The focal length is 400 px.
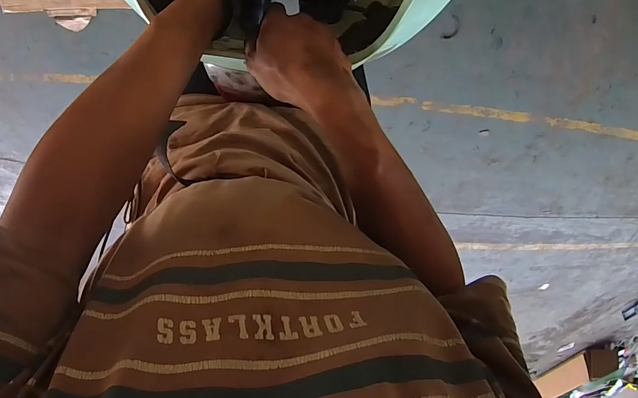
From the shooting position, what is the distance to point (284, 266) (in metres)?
0.253

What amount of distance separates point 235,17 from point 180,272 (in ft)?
0.795

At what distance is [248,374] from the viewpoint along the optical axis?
0.183m

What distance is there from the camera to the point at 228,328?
205mm

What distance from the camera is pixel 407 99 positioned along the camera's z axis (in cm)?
143.7

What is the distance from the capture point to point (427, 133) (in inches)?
60.61

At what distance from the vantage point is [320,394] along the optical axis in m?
0.179

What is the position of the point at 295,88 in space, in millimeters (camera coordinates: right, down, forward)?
(-18, -89, 310)

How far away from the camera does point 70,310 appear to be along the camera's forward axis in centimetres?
19.8

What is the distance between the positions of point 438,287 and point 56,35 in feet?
5.343

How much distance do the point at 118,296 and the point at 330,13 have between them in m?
1.002

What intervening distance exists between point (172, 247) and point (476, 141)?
1521 mm

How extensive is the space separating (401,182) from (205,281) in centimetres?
18.2

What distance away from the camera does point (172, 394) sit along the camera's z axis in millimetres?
162

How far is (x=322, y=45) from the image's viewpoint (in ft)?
1.051

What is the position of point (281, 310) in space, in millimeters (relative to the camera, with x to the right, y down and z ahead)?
(-19, 65, 227)

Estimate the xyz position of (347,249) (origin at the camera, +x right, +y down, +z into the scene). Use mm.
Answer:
(21, 36, 287)
